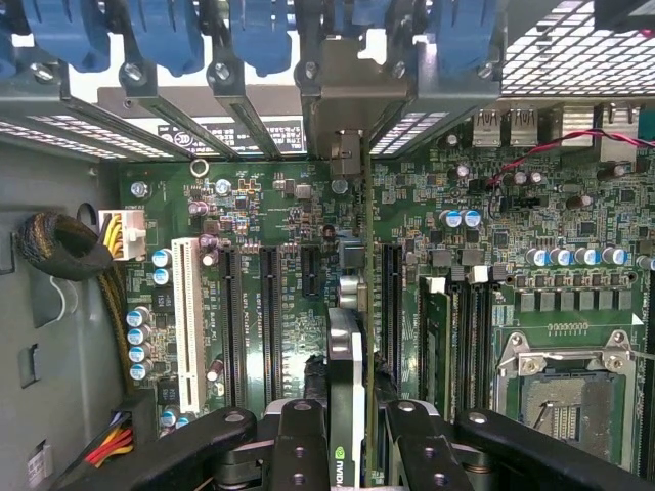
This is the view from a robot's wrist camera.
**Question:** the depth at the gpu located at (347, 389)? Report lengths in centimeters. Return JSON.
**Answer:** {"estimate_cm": 12.9}

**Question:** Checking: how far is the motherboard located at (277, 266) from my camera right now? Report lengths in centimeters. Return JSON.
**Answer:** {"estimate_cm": 20.6}

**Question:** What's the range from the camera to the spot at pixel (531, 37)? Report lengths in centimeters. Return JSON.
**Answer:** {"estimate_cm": 10.8}

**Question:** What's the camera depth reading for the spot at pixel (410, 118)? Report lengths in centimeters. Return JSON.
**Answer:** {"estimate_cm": 11.6}

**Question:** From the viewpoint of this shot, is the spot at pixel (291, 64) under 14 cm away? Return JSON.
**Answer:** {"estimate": true}

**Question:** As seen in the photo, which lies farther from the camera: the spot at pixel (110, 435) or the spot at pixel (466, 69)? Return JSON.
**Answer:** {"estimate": "spot at pixel (110, 435)"}

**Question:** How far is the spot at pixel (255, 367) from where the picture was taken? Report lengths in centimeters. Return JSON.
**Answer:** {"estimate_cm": 21.0}

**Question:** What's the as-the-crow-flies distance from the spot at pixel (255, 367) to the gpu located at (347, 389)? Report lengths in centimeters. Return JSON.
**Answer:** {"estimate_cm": 9.3}

